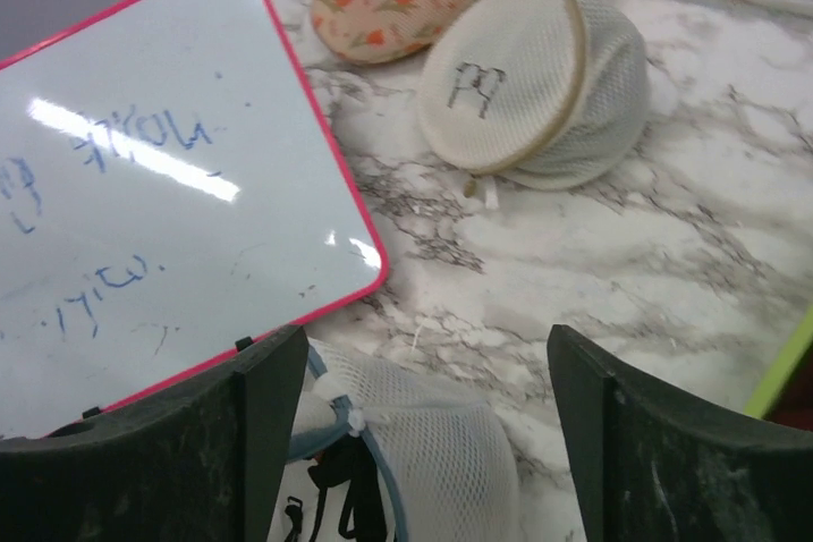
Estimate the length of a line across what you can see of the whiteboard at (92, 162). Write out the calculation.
True size ~ 29.0 cm
Opposite edges: (41, 45), (183, 370)
Apparent size = sqrt((183 - 41)**2 + (370 - 45)**2) = 355 px
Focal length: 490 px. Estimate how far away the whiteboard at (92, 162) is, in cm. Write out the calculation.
Depth = focal length * true size / apparent size = 490 * 29.0 / 355 = 40.0 cm
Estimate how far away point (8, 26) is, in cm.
54.5
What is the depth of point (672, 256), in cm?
36.9
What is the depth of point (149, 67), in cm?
39.5
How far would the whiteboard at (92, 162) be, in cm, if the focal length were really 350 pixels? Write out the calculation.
Depth = focal length * true size / apparent size = 350 * 29.0 / 355 = 28.6 cm
